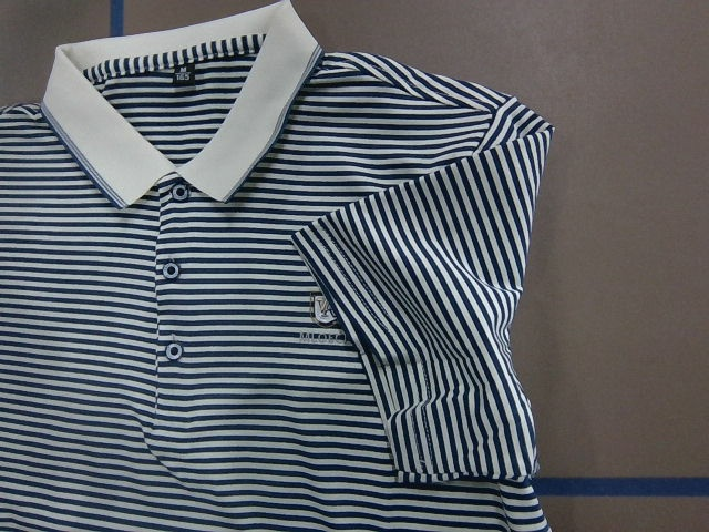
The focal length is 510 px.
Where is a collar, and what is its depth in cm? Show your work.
Position in the image: (124, 165)
Edges: (61, 139), (296, 92)
Size in pixels = sqrt((296 - 61)**2 + (139 - 92)**2) = 240 px
Actual size ~ 15.8 cm
Distance from the camera = focal length * actual size / size in pixels = 510 * 15.8 / 240 = 33.6 cm
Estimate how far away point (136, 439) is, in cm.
31.4
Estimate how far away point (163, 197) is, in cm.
32.5
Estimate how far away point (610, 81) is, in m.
0.29
